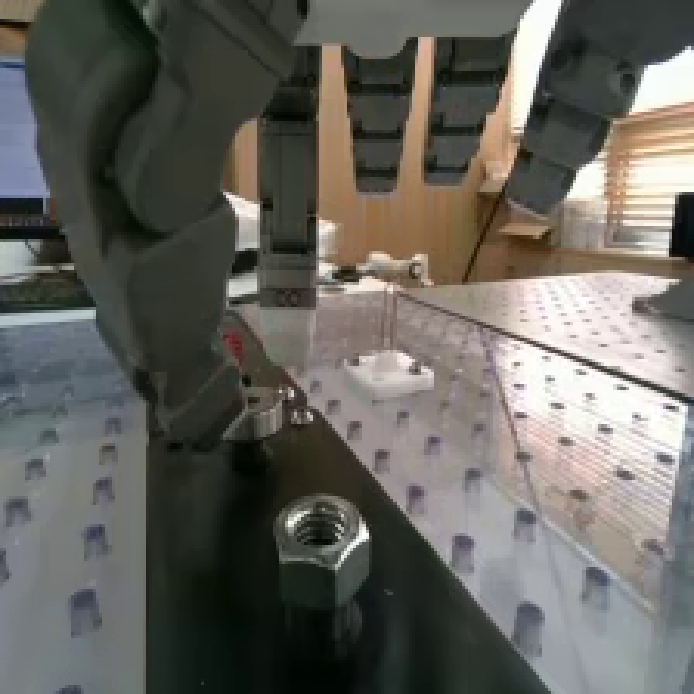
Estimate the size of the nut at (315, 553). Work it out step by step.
Real size ~ 1.8 cm
Edges: (280, 553), (370, 553)
Apparent size = 370 - 280 = 90 px
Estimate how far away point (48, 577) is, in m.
0.11
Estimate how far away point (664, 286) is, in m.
0.52
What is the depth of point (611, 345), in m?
0.30
